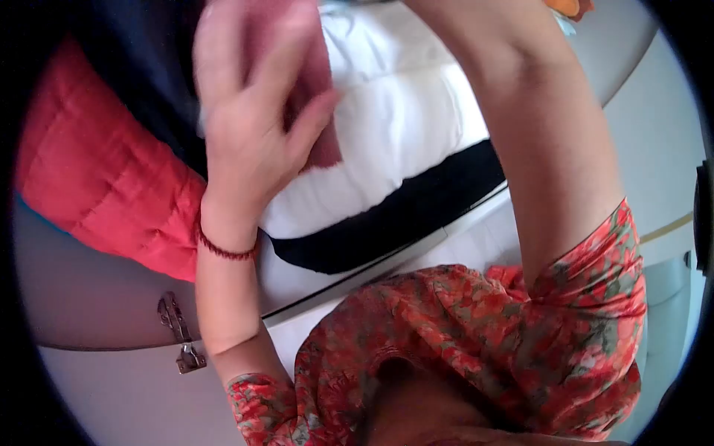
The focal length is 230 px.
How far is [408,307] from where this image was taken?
0.22m

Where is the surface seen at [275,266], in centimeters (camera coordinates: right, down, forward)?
(-13.5, 7.5, 32.8)

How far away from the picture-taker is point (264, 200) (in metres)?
0.15

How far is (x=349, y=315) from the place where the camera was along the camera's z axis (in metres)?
0.29

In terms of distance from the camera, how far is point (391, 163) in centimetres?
26.2

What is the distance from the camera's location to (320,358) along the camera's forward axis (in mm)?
231

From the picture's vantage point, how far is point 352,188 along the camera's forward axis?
0.26 metres

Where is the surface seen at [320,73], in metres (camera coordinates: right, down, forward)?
(-0.033, -0.109, 0.147)

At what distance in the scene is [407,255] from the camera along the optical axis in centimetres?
38.7

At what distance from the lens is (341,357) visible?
227 millimetres

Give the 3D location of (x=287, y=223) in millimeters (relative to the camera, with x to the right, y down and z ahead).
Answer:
(-94, 7, 272)

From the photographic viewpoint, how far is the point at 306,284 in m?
0.33
